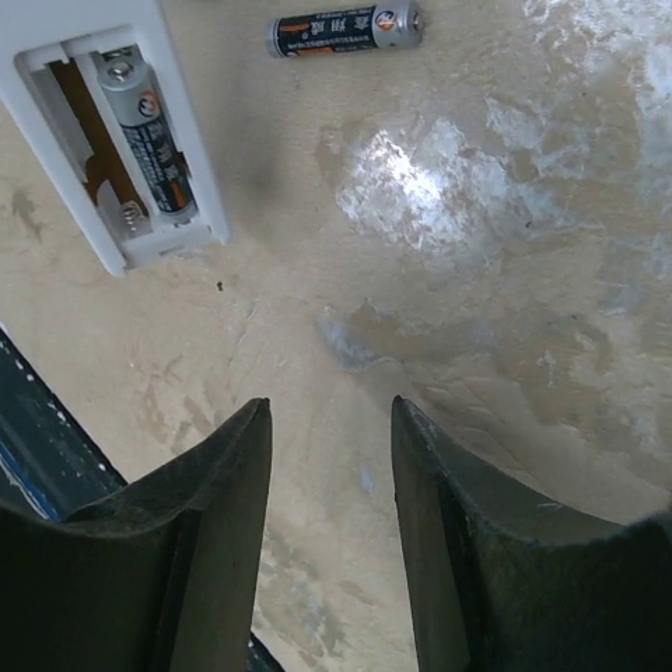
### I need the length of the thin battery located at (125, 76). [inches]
1.6

